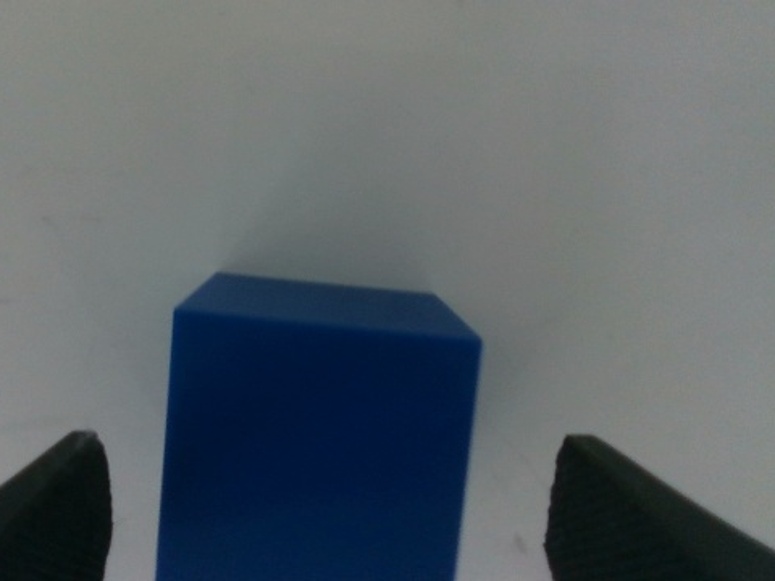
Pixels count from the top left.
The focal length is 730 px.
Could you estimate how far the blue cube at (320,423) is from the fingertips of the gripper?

20 millimeters

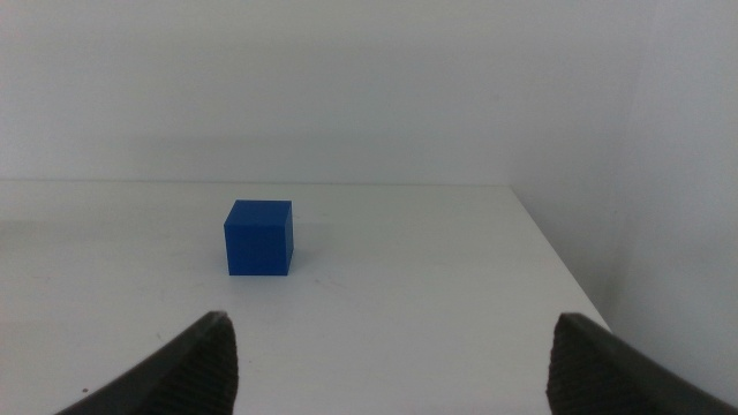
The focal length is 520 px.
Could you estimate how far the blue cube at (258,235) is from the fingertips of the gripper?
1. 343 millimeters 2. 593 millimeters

1. 343 millimeters

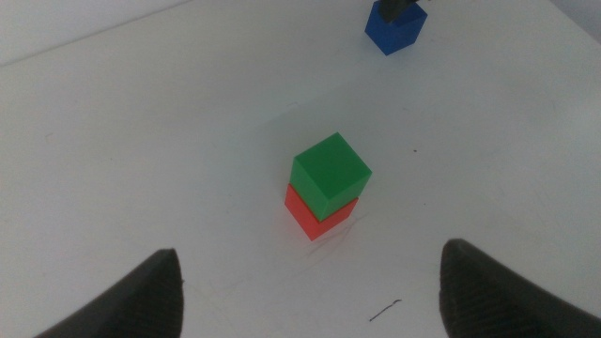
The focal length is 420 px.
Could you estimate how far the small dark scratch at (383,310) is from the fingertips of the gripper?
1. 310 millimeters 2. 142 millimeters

1. 310 millimeters

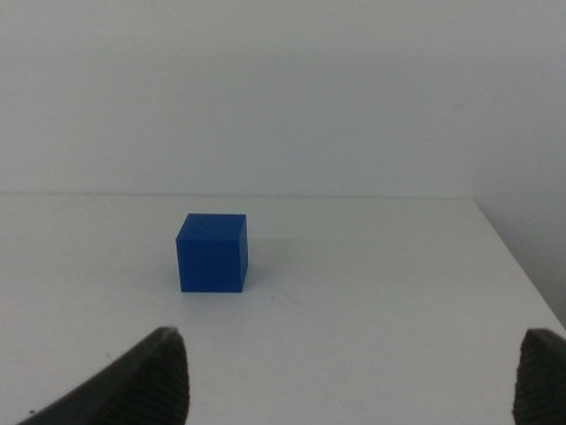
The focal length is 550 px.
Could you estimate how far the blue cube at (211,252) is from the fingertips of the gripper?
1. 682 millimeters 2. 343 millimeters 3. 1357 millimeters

2. 343 millimeters

